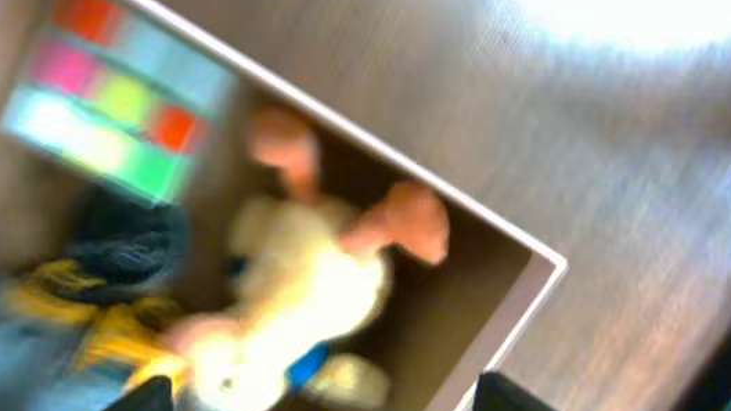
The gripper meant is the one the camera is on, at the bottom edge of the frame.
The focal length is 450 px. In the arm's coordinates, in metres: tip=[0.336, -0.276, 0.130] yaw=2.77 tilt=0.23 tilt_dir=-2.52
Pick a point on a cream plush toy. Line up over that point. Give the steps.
Cream plush toy: at (310, 285)
Going straight down, the gripper lands at: (301, 266)
Error right in the picture ≈ 0.004 m
Error up in the picture ≈ -0.007 m
Picture right, in the arm's axes = (cos(yaw), sin(yaw)) = (cos(2.77), sin(2.77)) = (-0.932, 0.363)
Picture up, in the arm's axes = (-sin(yaw), cos(yaw)) = (-0.363, -0.932)
Move = error right × picture right + error up × picture up = 0.004 × (-0.932, 0.363) + (-0.007) × (-0.363, -0.932) = (-0.001, 0.008) m
New position = tip + move = (0.336, -0.276) + (-0.001, 0.008) = (0.335, -0.268) m
Distance to move = √((-0.001)² + 0.008²) = 0.008 m
Lined up before moving (within 0.02 m)? 0.008 < 0.02, so yes
